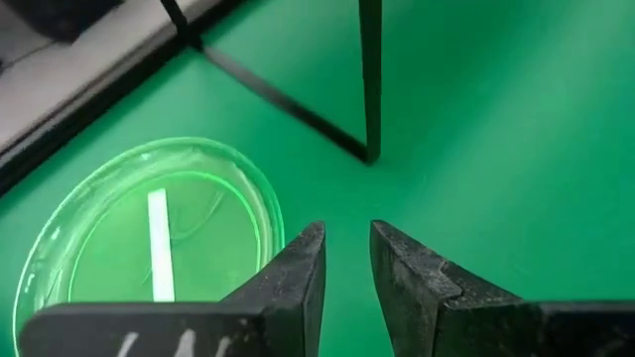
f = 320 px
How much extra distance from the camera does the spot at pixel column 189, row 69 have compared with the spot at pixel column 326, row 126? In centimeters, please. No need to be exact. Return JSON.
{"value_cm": 5}
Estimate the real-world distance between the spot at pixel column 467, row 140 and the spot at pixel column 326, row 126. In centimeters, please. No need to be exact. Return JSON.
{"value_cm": 9}
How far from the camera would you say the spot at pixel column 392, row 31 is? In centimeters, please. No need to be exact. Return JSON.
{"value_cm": 26}
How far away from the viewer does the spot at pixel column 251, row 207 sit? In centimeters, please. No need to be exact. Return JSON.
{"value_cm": 21}
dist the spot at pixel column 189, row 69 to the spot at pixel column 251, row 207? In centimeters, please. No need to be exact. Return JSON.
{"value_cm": 15}
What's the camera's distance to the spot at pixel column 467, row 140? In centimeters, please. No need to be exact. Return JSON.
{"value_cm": 21}
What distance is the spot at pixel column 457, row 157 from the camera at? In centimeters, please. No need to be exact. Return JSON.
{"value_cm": 20}
